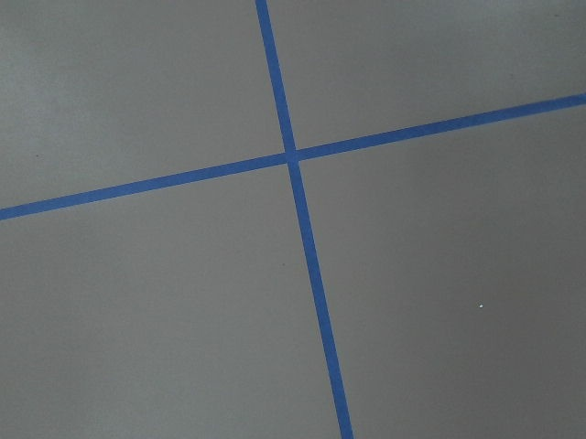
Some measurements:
Operator: Could you estimate how far point 428,55 is from the camera?
Robot: 38.3 centimetres
Operator: What's the 3D distance point 103,267 to point 230,386?
Robot: 15.1 centimetres
Operator: 20 centimetres — is point 330,147 closer than that to the camera?
Robot: Nope
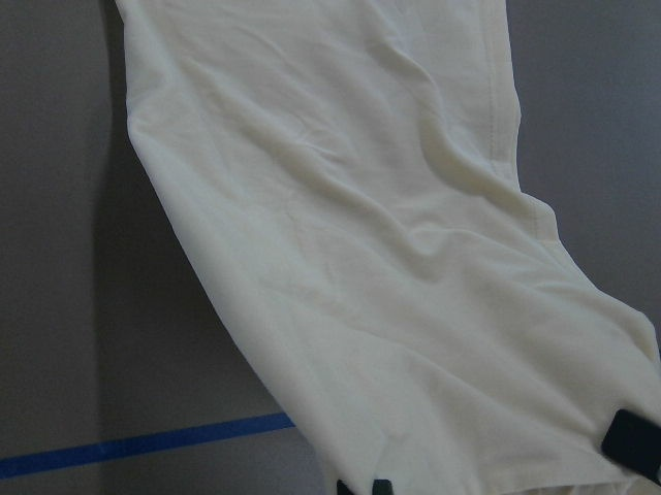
Operator: Could you estimate how far point 251,151 is from the camera?
Robot: 29.3 centimetres
Operator: What's the 3D distance point 76,373 to point 96,156?
Robot: 12.0 centimetres
Operator: 20 centimetres — is point 96,156 closer than that to the camera?
Robot: Nope
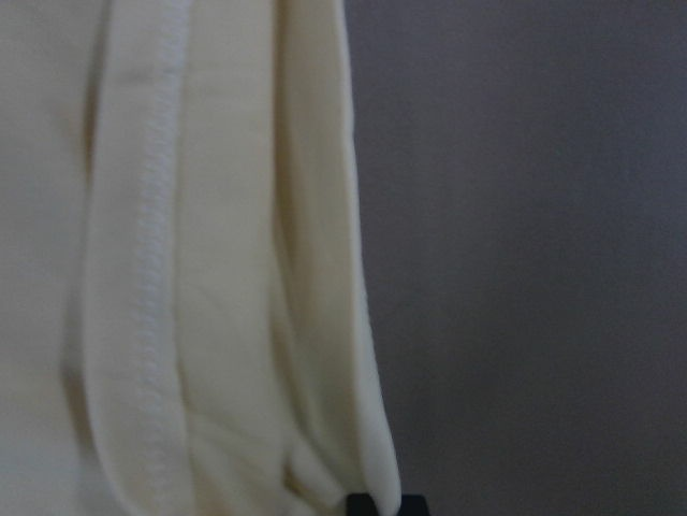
Operator: Could you estimate how far point 52,393 is from the camera?
Robot: 14.5 centimetres
Operator: What's the 3D distance point 575,172 to point 53,210?
Robot: 20.7 centimetres
Operator: 33 centimetres — is point 57,42 closer than that to the camera?
Robot: Yep
